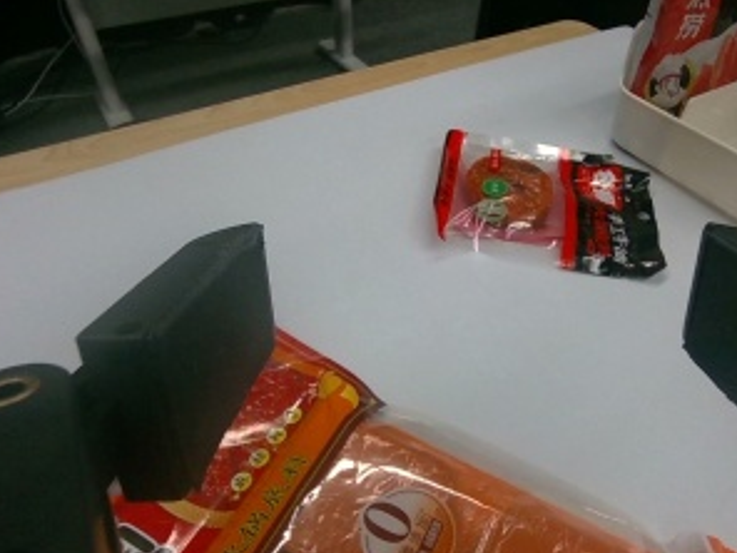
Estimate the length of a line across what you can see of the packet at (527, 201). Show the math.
Real size ≈ 15.3 cm
Edges: (436, 186), (656, 224)
Apparent size = sqrt((656 - 436)^2 + (224 - 186)^2) = 223 px
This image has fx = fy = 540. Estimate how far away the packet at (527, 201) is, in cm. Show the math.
Distance from the camera = focal length * real size / apparent size = 540 * 15.3 / 223 = 37.0 cm
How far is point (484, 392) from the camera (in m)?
0.273
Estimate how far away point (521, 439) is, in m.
0.257
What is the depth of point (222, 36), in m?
1.981
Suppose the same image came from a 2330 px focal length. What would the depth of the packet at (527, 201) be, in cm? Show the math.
Distance from the camera = focal length * real size / apparent size = 2330 * 15.3 / 223 = 159.9 cm
